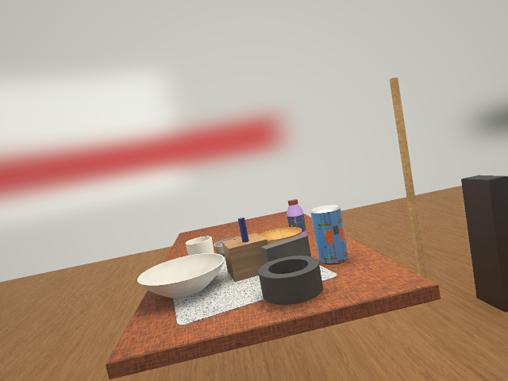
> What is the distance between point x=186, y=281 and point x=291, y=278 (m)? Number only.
0.21
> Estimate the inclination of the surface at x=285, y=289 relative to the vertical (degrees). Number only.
0
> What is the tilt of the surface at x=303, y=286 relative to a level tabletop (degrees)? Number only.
90
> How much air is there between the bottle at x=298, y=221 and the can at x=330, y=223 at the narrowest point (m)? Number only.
0.22
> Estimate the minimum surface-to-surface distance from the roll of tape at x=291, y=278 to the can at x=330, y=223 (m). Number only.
0.08
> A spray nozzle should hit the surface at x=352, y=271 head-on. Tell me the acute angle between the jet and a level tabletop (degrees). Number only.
90
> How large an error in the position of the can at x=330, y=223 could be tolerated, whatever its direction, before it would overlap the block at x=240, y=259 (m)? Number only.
0.11
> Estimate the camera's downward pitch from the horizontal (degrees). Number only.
5
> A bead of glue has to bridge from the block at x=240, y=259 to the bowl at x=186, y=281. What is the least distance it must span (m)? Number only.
0.01
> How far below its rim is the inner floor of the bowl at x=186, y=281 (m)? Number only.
0.04
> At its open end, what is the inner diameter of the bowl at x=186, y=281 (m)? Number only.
0.18
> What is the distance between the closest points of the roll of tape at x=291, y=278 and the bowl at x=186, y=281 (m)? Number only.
0.10
